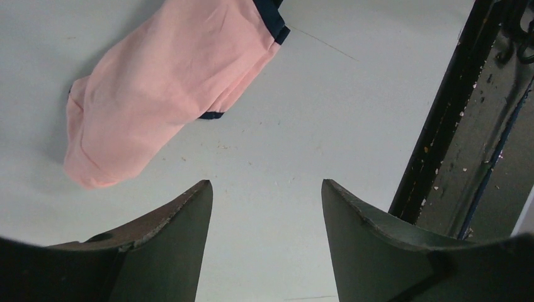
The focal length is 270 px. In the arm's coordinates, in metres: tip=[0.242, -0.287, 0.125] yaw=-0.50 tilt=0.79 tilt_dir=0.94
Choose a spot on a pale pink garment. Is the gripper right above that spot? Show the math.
Pale pink garment: pixel (177, 72)
Spot straight below the gripper: (252, 160)
Offset right in the picture ≈ -0.062 m
Offset up in the picture ≈ 0.078 m
Picture right, in the arm's axes = (cos(yaw), sin(yaw)) = (cos(-0.50), sin(-0.50)) = (0.878, -0.479)
Picture up, in the arm's axes = (-sin(yaw), cos(yaw)) = (0.479, 0.878)
Move = offset right × picture right + offset up × picture up = -0.062 × (0.878, -0.479) + 0.078 × (0.479, 0.878) = (-0.017, 0.098) m
Target = tip + move = (0.242, -0.287) + (-0.017, 0.098) = (0.225, -0.189) m
Length of the move = √((-0.017)² + 0.098²) = 0.099 m
Lined up (within 0.02 m)? 0.099 ≥ 0.02, so no
